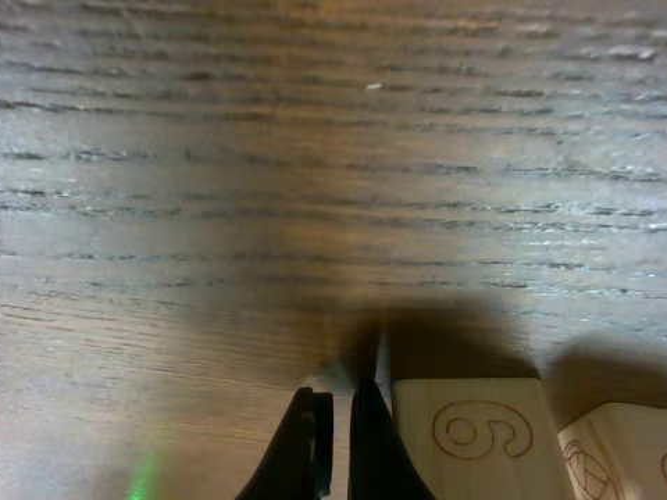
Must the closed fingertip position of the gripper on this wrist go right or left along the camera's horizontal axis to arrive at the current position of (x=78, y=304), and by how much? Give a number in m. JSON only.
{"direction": "left", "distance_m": 0.044}

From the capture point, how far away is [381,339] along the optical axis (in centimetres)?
8.3

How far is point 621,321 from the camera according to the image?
0.076 m

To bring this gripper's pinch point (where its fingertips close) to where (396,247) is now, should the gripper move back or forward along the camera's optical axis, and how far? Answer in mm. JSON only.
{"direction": "back", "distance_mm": 29}

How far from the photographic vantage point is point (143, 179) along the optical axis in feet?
0.196

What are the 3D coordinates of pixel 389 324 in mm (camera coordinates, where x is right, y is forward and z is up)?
(10, 80, -13)

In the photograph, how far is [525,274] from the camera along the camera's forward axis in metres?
0.069

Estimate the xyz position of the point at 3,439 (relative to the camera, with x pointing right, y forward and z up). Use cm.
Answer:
(-10.1, 13.4, -5.8)

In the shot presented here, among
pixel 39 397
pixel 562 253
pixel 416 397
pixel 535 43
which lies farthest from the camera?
pixel 39 397

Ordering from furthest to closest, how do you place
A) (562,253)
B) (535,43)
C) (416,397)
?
(416,397)
(562,253)
(535,43)

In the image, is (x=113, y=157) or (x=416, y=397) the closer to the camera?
(x=113, y=157)

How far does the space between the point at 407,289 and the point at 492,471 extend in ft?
0.120

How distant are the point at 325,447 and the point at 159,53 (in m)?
0.073

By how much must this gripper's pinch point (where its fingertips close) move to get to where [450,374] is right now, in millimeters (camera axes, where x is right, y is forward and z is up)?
(26, -5, 9)

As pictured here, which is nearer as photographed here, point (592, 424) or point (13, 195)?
point (13, 195)

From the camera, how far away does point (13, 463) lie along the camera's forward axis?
15.1cm

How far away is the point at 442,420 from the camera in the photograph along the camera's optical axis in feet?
0.278

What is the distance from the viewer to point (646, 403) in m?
0.095

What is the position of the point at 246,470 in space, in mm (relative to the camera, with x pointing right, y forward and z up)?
(-27, 140, -69)

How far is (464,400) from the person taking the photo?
3.43 inches

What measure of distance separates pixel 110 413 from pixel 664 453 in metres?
0.125

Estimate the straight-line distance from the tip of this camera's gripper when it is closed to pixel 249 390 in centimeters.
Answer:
1.7

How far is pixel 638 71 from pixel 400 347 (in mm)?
56

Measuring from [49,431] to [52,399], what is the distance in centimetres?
2.4

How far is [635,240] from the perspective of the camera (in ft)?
0.206

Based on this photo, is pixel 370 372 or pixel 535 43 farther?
pixel 370 372
